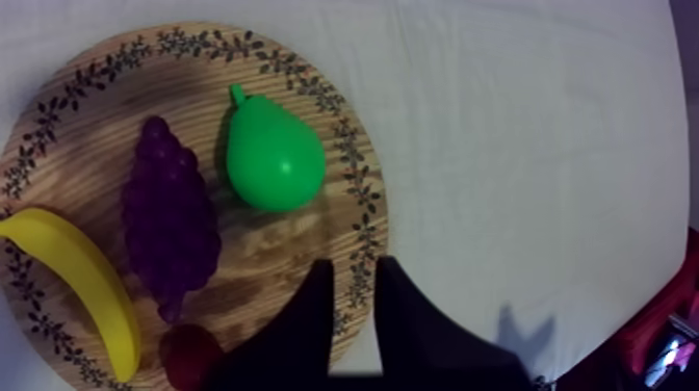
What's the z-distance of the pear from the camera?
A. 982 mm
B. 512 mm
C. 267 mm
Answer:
C
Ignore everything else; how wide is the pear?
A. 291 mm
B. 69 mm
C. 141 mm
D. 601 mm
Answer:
B
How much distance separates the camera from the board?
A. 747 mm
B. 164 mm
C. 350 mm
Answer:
C
